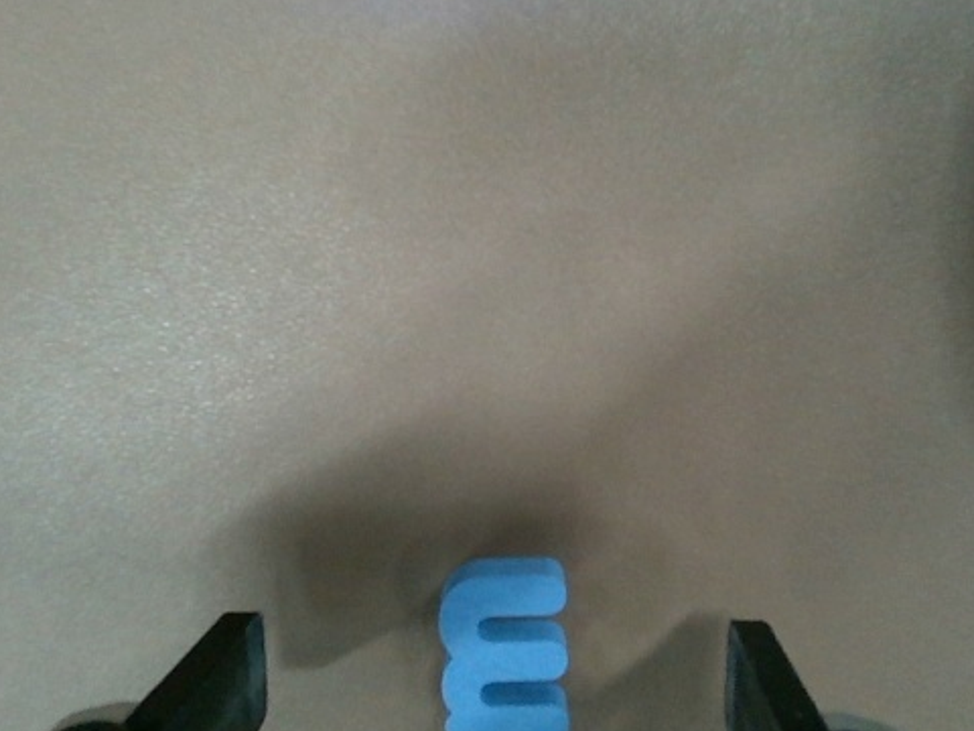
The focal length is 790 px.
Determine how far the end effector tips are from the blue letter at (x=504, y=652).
Roughly 1.7 cm.
